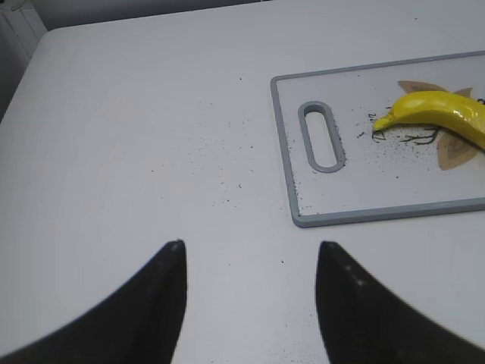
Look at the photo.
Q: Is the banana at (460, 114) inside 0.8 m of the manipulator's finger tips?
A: yes
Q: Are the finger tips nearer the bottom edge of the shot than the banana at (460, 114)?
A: yes
